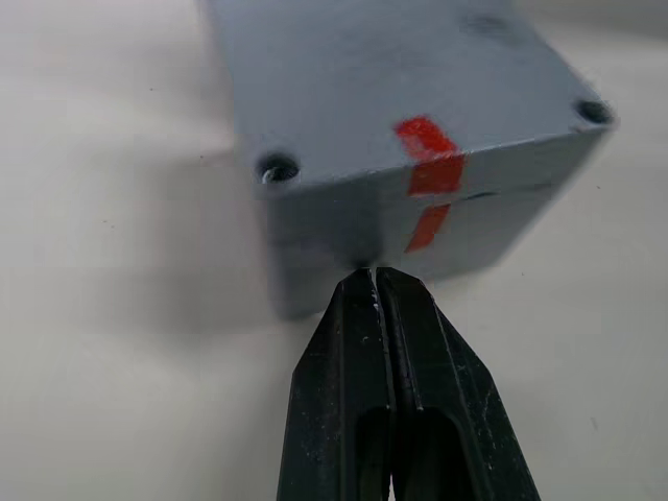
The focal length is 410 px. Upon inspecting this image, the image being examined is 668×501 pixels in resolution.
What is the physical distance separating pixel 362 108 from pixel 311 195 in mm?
22

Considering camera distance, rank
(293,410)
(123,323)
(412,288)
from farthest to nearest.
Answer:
(123,323) → (412,288) → (293,410)

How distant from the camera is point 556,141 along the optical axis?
78 millimetres

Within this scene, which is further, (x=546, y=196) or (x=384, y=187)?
(x=546, y=196)

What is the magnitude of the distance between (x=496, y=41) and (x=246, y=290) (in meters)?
0.091

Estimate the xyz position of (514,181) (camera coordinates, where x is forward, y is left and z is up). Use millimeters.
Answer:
(86, -38, 14)

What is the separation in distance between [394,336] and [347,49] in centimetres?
6.3

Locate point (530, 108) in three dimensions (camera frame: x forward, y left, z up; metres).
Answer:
(0.081, -0.039, 0.028)

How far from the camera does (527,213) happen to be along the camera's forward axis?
0.101 m

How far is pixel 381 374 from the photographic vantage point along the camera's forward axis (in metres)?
0.062

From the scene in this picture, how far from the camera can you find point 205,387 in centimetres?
10.4

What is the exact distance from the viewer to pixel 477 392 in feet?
0.200

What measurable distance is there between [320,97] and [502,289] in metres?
0.078

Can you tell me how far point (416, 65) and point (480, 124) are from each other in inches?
0.84

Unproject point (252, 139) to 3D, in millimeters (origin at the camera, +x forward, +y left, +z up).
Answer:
(74, 15, 20)

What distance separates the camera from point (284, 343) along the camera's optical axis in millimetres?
111

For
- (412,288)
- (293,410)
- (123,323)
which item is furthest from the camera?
(123,323)

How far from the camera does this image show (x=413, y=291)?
0.265 ft

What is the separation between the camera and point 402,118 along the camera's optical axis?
0.079 m

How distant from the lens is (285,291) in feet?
0.335

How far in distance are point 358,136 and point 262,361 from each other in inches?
2.54

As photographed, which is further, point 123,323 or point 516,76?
point 123,323
